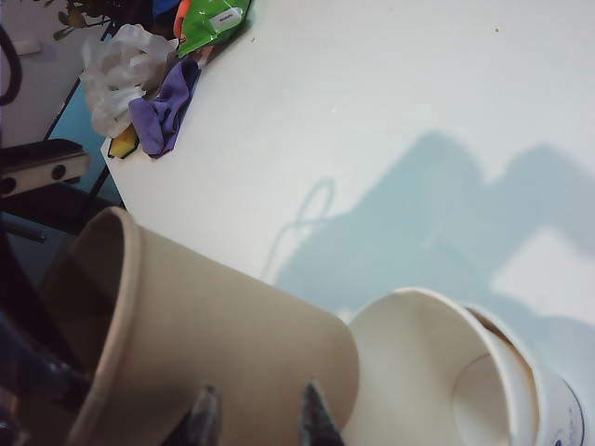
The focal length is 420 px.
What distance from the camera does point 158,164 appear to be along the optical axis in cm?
72.4

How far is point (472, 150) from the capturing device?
283 mm

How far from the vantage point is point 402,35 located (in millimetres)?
380

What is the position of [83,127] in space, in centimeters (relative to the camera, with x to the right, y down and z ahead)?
(-128.9, -55.2, 249.5)

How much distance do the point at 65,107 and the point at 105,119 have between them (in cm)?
192.3

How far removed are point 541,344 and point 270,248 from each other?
24.9cm

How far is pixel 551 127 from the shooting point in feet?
0.820

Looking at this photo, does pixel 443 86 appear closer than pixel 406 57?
Yes

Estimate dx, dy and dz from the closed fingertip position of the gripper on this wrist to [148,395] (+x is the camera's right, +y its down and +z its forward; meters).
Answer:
(-0.030, 0.006, 0.011)

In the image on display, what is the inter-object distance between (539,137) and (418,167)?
0.081 metres

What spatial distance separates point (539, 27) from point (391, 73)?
0.394ft

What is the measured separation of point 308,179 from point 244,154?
14.2 cm

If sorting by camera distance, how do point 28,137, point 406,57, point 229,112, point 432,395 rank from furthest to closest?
point 28,137 → point 229,112 → point 406,57 → point 432,395

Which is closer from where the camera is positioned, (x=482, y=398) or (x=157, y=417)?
(x=157, y=417)

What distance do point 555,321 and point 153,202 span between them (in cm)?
59.9

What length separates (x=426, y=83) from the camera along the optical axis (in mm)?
337

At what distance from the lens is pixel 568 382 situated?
0.199 m

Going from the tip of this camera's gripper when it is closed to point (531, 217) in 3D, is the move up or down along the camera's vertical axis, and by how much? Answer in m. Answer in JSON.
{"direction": "up", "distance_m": 0.039}

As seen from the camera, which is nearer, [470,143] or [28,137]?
[470,143]

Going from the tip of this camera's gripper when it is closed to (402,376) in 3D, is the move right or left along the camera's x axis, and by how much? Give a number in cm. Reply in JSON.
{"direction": "right", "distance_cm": 5.0}

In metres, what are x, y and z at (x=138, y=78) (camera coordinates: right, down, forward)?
(-0.286, -0.249, 0.738)

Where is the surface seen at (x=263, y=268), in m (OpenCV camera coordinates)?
(-0.038, 0.044, 0.404)

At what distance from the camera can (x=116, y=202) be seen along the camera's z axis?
10.000 feet

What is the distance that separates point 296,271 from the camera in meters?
0.369

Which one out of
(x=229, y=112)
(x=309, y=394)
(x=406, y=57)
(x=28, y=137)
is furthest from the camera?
(x=28, y=137)

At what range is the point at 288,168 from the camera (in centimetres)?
43.5

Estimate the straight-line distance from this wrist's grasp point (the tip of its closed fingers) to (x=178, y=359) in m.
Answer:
0.028
